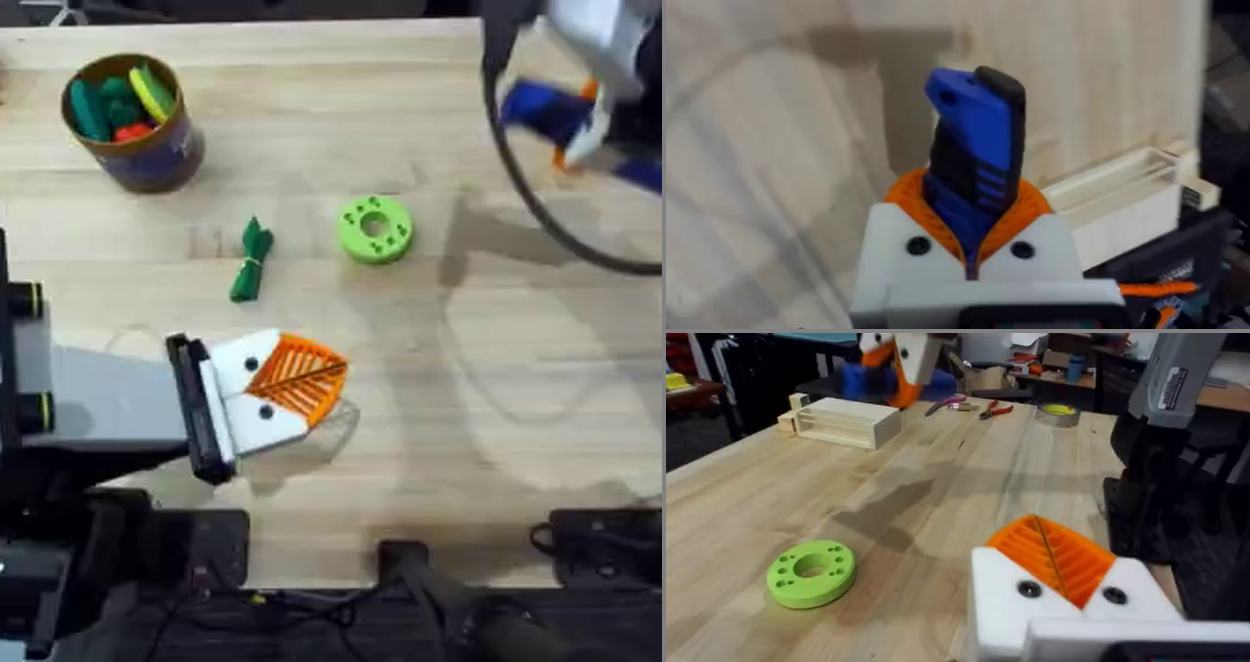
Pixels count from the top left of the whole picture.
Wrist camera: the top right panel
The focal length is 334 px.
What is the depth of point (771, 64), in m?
0.28
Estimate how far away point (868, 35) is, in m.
0.29
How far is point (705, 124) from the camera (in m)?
0.28
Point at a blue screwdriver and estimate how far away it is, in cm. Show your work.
Pixel: (971, 157)
Edge pixels: (929, 171), (1021, 173)
Size in pixels = √((1021 − 929)² + (173 − 171)²) = 92 px
Real size ≈ 4.6 cm
Depth = focal length × real size / size in pixels = 334 × 4.6 / 92 = 16.7 cm
